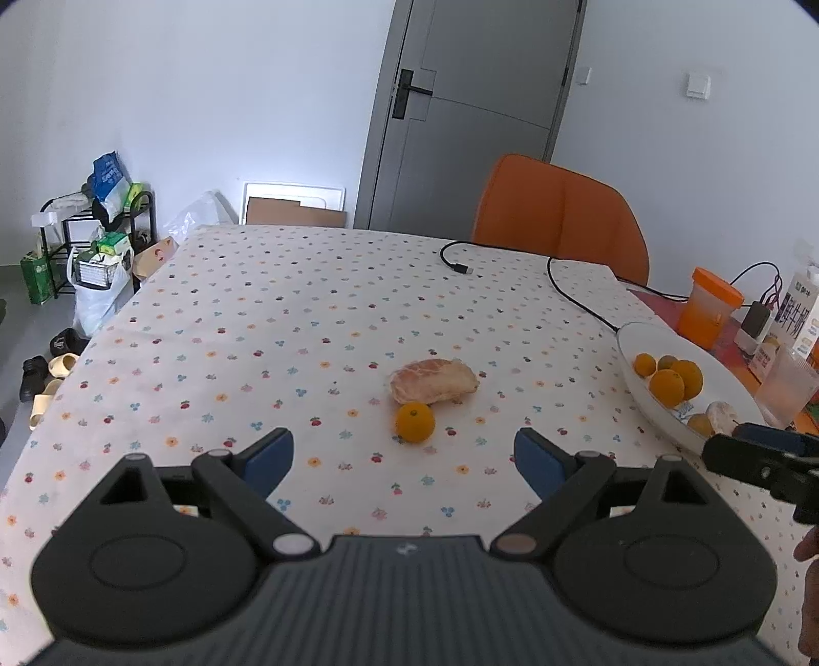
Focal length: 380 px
Question: The small orange fruit near column 413, row 419 width?
Answer: around 24mm

Question: Looking at this photo, is the small orange fruit near column 413, row 419 or the orange-lidded cup farther from where the picture was taken?
Answer: the orange-lidded cup

